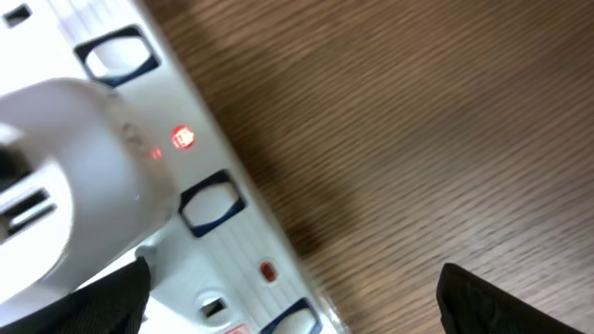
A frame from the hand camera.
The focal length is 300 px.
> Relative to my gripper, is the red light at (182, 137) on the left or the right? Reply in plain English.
To center on the red light at (182, 137), the arm must translate left.
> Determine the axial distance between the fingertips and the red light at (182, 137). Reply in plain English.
The approach depth from the fingertips to the red light at (182, 137) is about 0.8 inches.
